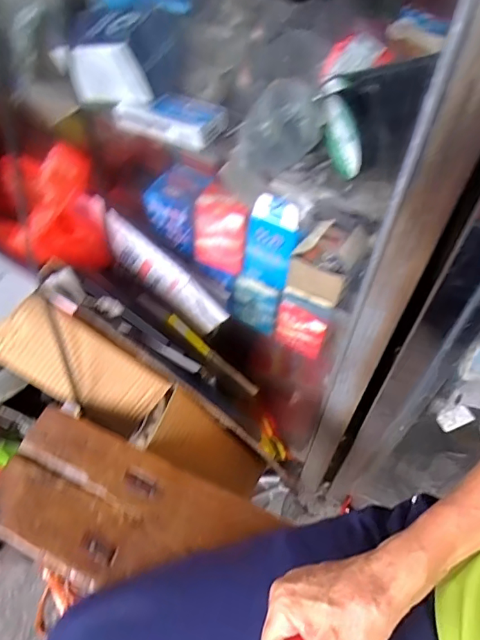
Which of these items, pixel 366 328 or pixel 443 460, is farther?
pixel 443 460

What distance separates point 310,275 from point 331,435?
0.320 meters

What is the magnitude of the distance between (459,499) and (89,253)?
44.5 cm

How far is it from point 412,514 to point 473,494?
131mm

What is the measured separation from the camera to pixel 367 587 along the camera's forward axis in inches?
11.65

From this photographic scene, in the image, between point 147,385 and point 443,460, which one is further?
point 443,460

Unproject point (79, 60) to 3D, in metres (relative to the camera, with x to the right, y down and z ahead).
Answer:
(-0.145, -0.234, 0.429)

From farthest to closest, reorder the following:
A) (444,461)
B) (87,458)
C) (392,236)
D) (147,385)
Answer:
(444,461)
(147,385)
(87,458)
(392,236)

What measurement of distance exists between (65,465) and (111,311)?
0.186 metres

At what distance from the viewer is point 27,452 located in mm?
548

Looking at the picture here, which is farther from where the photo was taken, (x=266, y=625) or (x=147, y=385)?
(x=147, y=385)

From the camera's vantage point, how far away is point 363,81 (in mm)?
403

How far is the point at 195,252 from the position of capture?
1.876 feet

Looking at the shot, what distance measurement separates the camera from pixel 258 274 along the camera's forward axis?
21.98 inches

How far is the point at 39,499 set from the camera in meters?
0.516

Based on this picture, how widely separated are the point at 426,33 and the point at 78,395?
55.8cm

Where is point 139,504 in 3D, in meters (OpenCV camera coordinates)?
(-0.109, 0.200, 0.515)

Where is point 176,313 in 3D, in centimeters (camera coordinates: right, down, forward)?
(-8.3, -0.9, 62.5)

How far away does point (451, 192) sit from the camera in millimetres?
336

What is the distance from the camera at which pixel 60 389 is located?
1.939ft

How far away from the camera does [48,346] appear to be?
0.574 m

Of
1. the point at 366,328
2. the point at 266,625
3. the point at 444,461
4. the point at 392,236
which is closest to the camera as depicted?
the point at 266,625

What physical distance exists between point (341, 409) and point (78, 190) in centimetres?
41.8
